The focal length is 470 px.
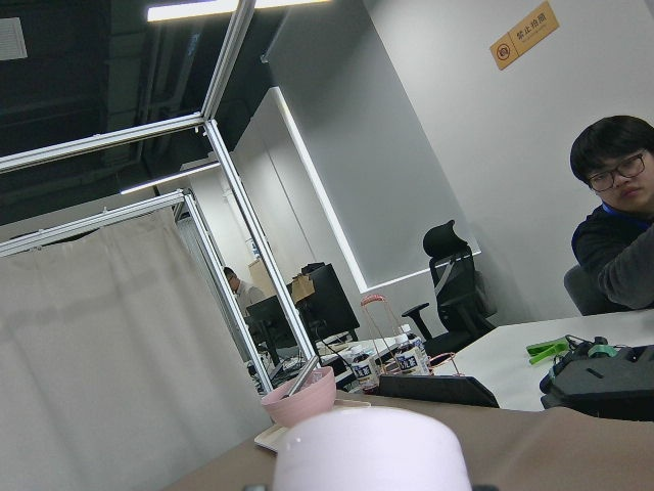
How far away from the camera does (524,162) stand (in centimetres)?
276.5

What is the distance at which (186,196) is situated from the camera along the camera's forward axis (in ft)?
6.580

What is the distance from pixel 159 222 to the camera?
1943mm

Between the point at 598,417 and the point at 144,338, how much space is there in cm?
159.8

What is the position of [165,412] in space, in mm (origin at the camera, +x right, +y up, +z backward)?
(-609, -629, -1762)

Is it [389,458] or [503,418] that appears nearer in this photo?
[389,458]

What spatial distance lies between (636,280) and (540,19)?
6.297ft

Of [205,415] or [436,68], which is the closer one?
[205,415]

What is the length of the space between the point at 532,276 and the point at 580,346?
219.1cm

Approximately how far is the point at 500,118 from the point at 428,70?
649mm

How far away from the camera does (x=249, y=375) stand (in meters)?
1.912

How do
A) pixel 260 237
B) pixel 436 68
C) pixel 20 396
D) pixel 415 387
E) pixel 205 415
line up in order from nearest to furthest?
pixel 415 387
pixel 260 237
pixel 20 396
pixel 205 415
pixel 436 68

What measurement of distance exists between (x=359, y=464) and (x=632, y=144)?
52.67 inches

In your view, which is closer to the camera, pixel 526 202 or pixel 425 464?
pixel 425 464

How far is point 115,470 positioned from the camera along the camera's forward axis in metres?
1.643

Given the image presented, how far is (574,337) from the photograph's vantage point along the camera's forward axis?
4.075 feet

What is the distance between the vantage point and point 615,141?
1.198m

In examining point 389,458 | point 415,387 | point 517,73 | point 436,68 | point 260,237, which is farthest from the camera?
point 436,68

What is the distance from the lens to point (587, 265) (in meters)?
1.262

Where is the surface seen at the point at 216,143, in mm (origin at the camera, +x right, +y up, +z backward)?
(-342, 306, -1443)

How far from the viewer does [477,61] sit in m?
2.826

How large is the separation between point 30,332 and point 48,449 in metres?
0.399

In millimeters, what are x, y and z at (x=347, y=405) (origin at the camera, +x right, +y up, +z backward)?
(49, -398, -1164)
